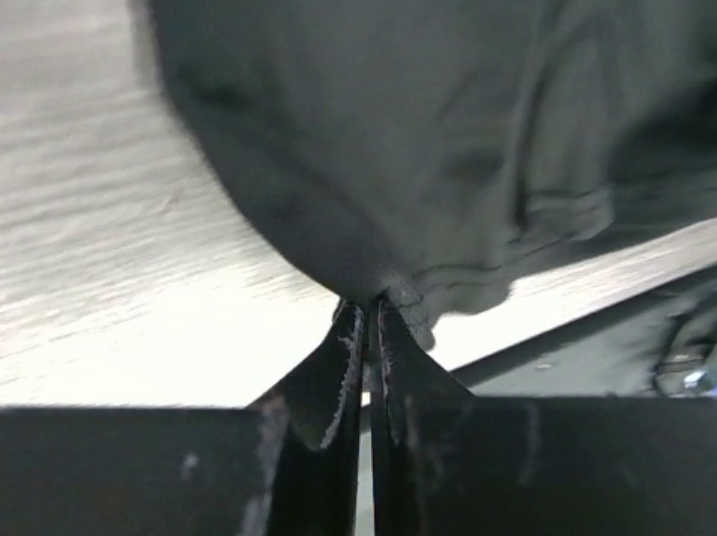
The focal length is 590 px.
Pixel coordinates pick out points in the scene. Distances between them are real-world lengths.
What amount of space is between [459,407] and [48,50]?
113mm

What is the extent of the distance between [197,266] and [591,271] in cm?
17.2

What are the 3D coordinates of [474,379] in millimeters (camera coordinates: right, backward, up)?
(53, -269, -50)

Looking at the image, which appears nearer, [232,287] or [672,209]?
[232,287]

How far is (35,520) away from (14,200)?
11.5cm

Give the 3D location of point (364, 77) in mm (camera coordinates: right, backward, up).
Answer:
(2, -147, 48)

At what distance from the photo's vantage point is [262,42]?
0.129 metres

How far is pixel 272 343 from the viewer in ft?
0.632

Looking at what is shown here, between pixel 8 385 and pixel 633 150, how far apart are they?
211mm

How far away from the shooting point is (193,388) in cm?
18.9

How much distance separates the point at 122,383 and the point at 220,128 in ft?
0.277

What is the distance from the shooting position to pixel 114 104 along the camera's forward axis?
0.405 ft

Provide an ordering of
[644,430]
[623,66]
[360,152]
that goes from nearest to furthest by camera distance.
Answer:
[644,430]
[360,152]
[623,66]

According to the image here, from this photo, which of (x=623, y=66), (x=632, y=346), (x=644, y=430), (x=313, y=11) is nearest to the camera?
(x=644, y=430)

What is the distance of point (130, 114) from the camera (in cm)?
12.6

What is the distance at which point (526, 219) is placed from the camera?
203 millimetres

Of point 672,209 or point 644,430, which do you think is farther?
point 672,209

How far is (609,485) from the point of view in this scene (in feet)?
0.103

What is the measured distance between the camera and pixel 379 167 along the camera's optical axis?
0.545 ft

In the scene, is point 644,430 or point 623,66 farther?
point 623,66

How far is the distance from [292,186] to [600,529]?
0.134 meters

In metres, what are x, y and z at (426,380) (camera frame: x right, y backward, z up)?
(0.011, -0.093, -0.018)

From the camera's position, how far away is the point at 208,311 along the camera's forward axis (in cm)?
17.2
